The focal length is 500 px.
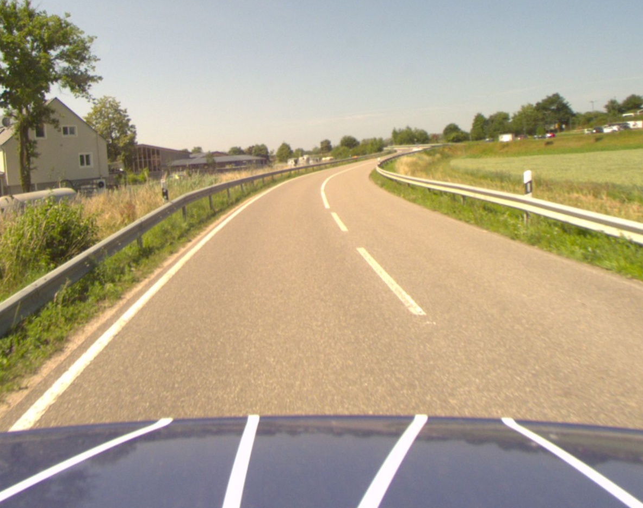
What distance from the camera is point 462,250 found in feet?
30.9

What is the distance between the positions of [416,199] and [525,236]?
29.3 ft

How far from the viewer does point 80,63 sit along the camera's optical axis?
1398 inches

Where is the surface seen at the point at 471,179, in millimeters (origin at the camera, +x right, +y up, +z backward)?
(10868, 5637, -38141)

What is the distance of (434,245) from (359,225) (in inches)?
121

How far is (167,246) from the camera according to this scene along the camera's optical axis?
10.3 m

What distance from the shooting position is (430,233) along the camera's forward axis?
1168cm

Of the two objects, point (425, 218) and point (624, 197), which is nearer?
point (425, 218)

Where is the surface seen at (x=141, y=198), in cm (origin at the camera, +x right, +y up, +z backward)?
(-766, 227, -2007)

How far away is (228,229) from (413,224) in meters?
4.74

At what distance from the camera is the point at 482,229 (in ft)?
38.9

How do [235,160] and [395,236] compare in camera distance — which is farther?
[235,160]

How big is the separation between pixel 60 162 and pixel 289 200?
37.3 meters

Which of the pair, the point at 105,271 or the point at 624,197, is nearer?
the point at 105,271

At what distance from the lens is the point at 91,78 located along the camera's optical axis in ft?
127

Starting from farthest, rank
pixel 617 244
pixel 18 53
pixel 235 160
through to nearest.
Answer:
pixel 235 160
pixel 18 53
pixel 617 244

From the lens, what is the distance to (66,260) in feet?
30.2

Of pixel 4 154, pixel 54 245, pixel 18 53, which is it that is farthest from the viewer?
pixel 4 154

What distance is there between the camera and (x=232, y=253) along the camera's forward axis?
9.02 metres

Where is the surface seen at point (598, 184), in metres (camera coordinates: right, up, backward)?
(11.61, 3.09, -22.78)

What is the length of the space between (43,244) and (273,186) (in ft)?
71.9

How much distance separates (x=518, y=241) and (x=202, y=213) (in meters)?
9.83

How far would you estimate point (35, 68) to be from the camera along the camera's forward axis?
29.7 meters
